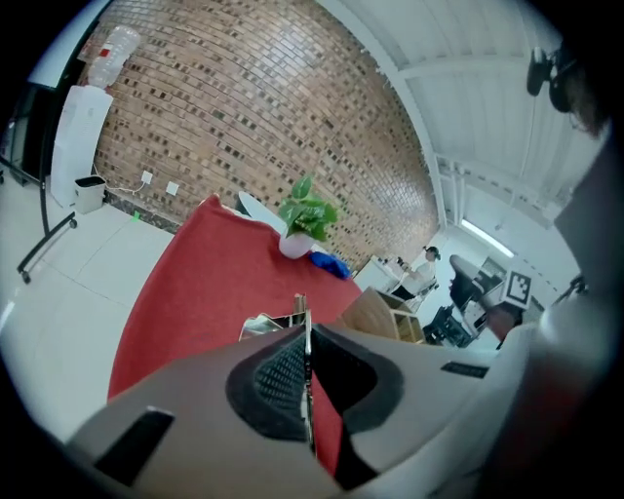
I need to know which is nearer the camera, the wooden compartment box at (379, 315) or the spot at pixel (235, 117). The wooden compartment box at (379, 315).
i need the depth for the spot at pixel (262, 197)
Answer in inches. 51.7 inches.
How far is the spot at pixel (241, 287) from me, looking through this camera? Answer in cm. 22.5 centimetres.
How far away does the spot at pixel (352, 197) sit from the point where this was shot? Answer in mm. 1707 millimetres.
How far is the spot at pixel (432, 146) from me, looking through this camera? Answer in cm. 190.9 centimetres.
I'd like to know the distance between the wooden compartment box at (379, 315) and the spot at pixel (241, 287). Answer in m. 0.226 metres.
